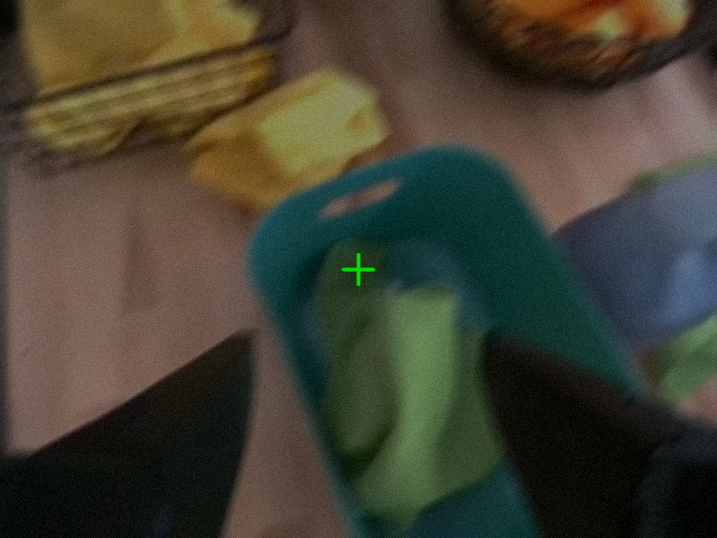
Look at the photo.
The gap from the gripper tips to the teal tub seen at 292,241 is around 25.0 centimetres.
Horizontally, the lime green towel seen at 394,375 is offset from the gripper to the right.
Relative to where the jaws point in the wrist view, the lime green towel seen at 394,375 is 9.9 centimetres down.
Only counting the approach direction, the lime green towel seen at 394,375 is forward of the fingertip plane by 14.5 centimetres.
